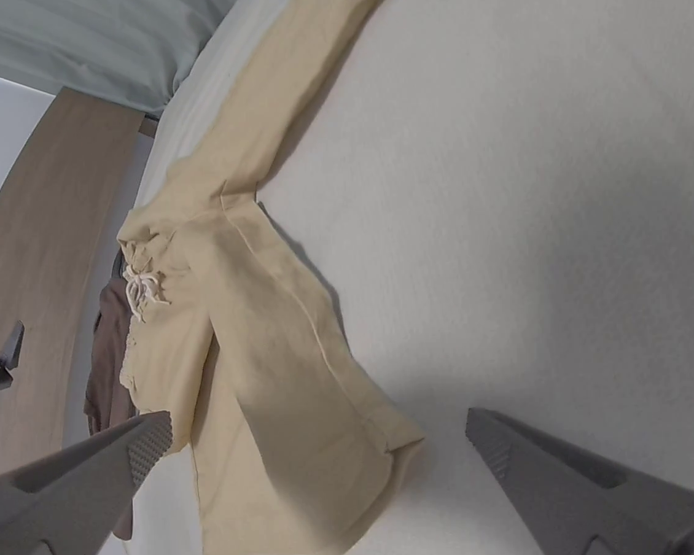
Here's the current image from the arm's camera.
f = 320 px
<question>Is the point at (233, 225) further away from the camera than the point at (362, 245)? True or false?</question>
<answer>true</answer>
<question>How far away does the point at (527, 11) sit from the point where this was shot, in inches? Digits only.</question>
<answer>3.6</answer>
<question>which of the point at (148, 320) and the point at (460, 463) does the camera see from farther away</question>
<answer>point at (148, 320)</answer>
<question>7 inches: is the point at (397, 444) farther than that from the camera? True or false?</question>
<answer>false</answer>
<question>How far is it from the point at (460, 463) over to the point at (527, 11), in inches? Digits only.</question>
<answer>6.3</answer>
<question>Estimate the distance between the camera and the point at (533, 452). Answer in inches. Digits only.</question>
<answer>2.5</answer>
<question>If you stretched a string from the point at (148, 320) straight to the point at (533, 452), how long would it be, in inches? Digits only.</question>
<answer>14.5</answer>
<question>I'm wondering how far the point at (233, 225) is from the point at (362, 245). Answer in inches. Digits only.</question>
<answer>4.3</answer>
